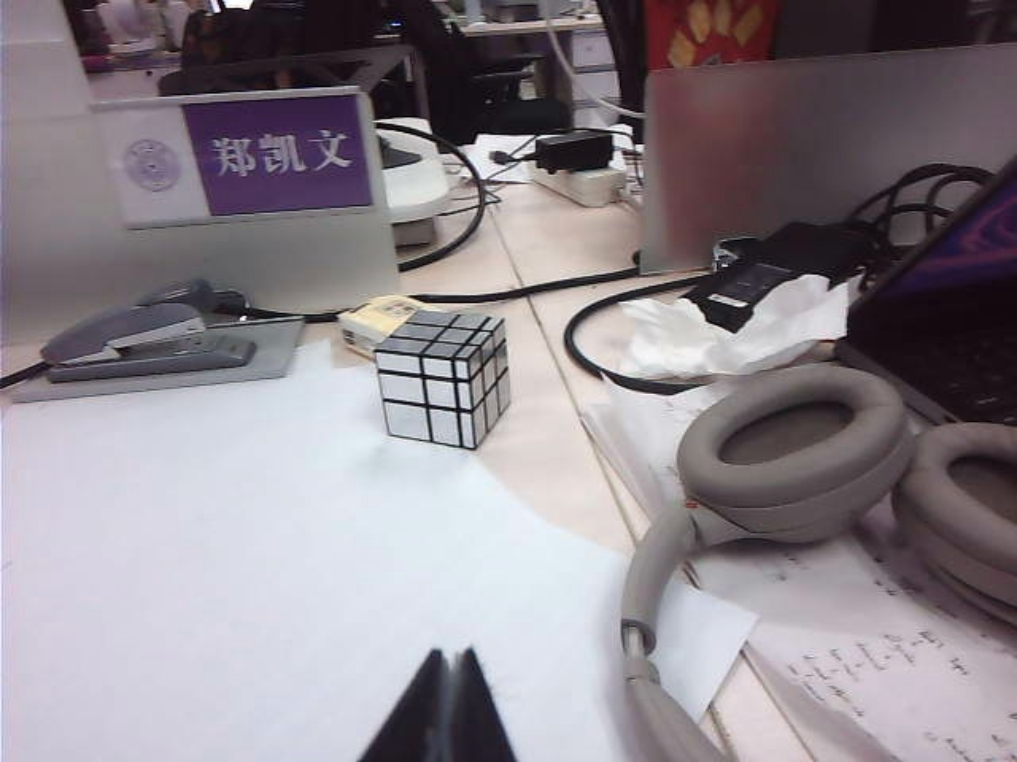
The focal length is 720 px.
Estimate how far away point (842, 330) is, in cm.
42.1
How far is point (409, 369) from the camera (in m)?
0.394
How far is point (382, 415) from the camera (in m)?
0.445
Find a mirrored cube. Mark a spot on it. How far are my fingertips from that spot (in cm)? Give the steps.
Where the fingertips would meet: pixel (450, 659), depth ≈ 9.6 cm
Mirrored cube: pixel (442, 364), depth ≈ 38.4 cm
Forward = object depth − fingertip depth = 38.4 − 9.6 = 28.8 cm
Right of the fingertips ≈ -3.1 cm
Down from the fingertips ≈ -4.5 cm
Distance = √(forward² + right² + down²) = √(28.8² + (-3.1)² + (-4.5)²) = 29.3 cm
